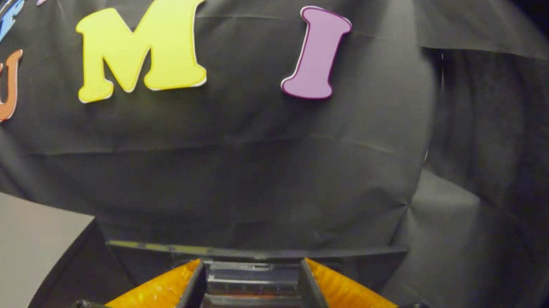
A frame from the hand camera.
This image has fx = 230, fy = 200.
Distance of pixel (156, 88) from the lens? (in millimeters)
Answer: 459 mm
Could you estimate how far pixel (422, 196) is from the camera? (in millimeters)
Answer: 556 mm
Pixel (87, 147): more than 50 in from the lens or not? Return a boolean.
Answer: false
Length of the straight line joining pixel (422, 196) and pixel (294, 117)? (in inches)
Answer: 18.1 in
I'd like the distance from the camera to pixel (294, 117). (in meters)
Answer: 0.564 m
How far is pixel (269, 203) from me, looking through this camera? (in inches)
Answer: 25.4 in
